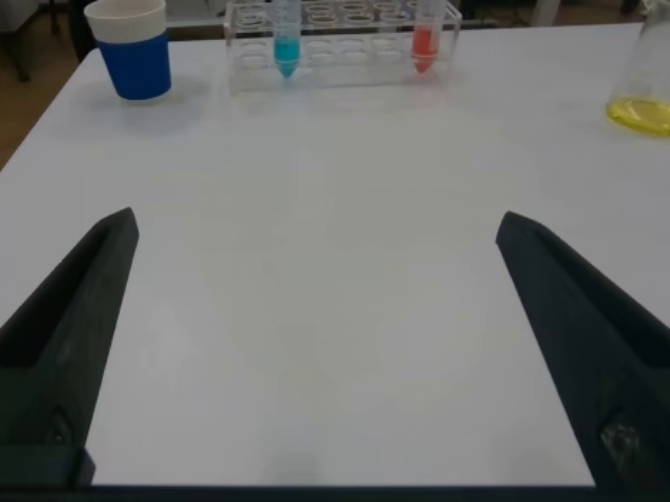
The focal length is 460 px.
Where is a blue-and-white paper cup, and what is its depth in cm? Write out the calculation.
Position in the image: (136, 73)
Edge pixels: (100, 50), (167, 45)
Span in the image = √((167 − 100)² + (50 − 45)²) = 67 px
Actual span ≈ 6.4 cm
Distance = focal length × actual span ÷ span in the image = 460 × 6.4 ÷ 67 = 43.9 cm
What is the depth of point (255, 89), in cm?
50.5
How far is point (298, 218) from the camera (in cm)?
34.8
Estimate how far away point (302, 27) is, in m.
0.491
